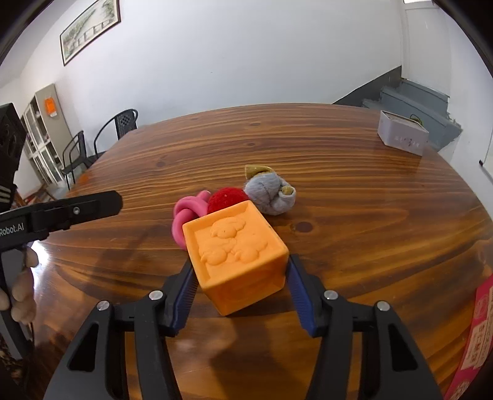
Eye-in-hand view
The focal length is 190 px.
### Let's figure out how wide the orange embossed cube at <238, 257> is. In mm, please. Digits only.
52

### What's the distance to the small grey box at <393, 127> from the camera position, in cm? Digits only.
25.9

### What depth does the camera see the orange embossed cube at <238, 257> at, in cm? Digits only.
10.3

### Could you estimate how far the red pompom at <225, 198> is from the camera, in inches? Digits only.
6.0

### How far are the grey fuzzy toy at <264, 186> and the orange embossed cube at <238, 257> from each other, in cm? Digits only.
8.6

